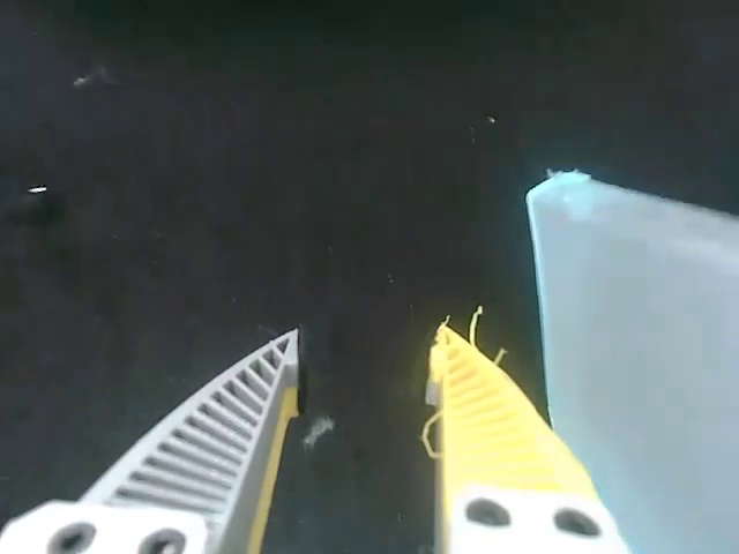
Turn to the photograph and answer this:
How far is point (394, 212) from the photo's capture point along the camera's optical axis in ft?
0.91

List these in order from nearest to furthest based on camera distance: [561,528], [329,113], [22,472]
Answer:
[561,528] → [22,472] → [329,113]

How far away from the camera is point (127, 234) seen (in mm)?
268

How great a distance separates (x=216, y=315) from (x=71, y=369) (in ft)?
0.23

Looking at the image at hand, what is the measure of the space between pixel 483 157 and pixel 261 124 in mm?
124

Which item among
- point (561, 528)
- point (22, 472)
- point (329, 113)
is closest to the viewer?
point (561, 528)

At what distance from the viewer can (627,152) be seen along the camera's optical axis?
0.969ft

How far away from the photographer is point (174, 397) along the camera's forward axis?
24.5cm

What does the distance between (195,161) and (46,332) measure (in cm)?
11.2

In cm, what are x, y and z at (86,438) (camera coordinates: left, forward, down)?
(12.3, 24.1, 7.7)

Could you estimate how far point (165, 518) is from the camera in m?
0.07

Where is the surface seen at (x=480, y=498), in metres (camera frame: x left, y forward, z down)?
(-0.018, 0.076, 0.033)

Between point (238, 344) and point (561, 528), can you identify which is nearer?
point (561, 528)

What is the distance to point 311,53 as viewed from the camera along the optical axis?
30.4cm

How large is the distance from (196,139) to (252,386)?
0.20 meters

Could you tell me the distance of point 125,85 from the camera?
294 millimetres

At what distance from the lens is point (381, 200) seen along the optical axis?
0.28 metres

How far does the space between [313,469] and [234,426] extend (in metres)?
0.15

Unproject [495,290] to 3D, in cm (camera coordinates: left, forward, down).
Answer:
(-7.1, 26.8, 1.1)

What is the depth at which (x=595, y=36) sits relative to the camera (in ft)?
1.03

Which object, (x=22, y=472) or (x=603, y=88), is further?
(x=603, y=88)

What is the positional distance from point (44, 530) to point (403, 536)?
0.20m
